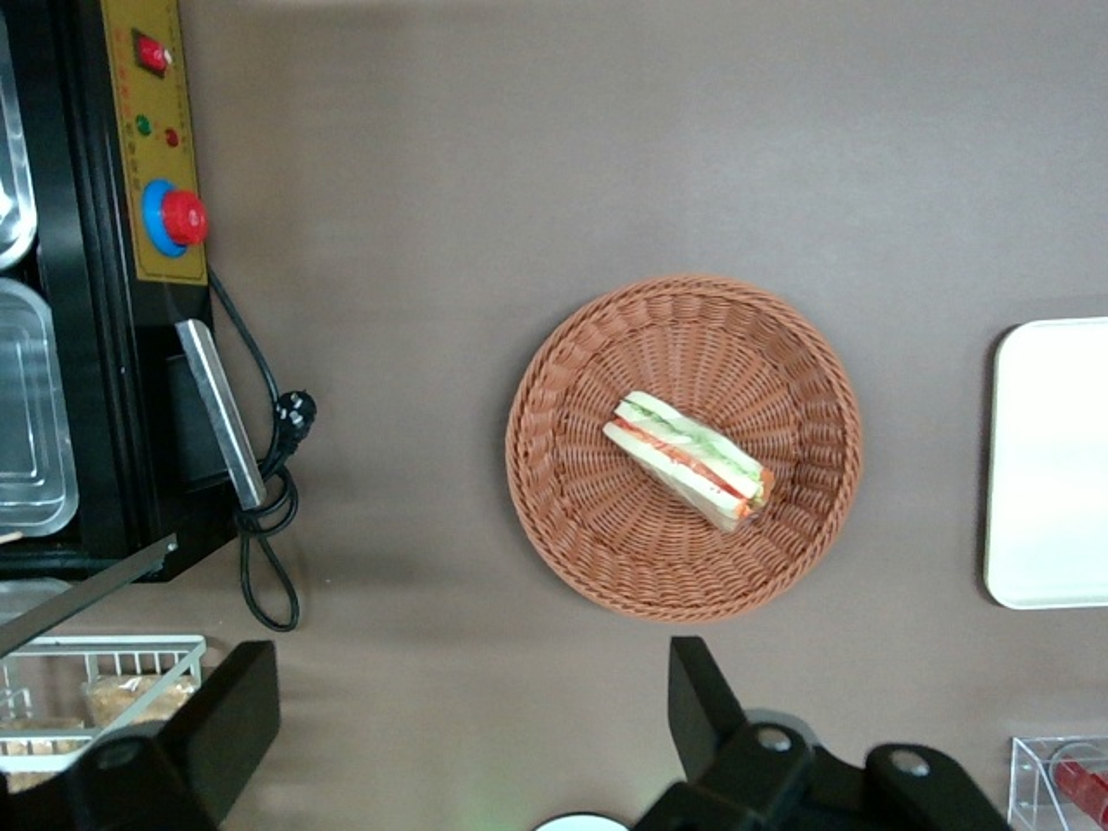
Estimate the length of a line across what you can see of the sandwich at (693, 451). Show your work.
Actual size ≈ 5.5 cm
Edge pixels: (667, 485), (711, 429)
Size in the image = √((711 - 667)² + (485 - 429)²) = 71 px
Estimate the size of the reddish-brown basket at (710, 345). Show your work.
Actual size ≈ 29.0 cm
Edge pixels: (508, 448), (861, 448)
Size in the image = 861 - 508 = 353 px
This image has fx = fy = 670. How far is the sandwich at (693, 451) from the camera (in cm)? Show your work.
Distance from the camera = focal length · actual size / size in the image = 670 · 5.5 / 71 = 51.9 cm
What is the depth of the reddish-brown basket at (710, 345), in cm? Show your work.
Distance from the camera = focal length · actual size / size in the image = 670 · 29.0 / 353 = 55.0 cm
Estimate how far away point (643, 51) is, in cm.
55.5
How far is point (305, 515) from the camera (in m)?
0.62
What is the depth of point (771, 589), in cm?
56.9
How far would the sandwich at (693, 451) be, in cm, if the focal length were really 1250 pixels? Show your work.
Distance from the camera = focal length · actual size / size in the image = 1250 · 5.5 / 71 = 96.8 cm
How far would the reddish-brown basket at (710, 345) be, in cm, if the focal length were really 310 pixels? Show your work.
Distance from the camera = focal length · actual size / size in the image = 310 · 29.0 / 353 = 25.5 cm
